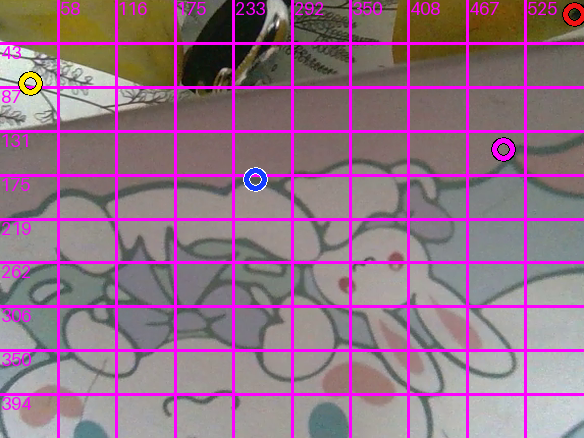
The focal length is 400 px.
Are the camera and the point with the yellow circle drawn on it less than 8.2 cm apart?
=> no
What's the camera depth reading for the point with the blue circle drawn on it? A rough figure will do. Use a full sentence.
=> The distance from the camera to the point with the blue circle drawn on it is 5 cm.
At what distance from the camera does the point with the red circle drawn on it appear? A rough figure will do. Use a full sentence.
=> Along the camera's viewing axis, the point with the red circle drawn on it is 6 cm out.
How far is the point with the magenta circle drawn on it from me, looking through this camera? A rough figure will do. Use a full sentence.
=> The point with the magenta circle drawn on it has a depth from the camera of 5 cm.
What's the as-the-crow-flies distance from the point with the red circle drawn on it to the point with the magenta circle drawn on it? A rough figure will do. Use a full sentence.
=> As the crow flies, the point with the red circle drawn on it to the point with the magenta circle drawn on it is 4 cm.
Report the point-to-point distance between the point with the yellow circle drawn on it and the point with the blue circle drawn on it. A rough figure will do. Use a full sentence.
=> distance from the point with the yellow circle drawn on it to the point with the blue circle drawn on it is roughly 11 cm
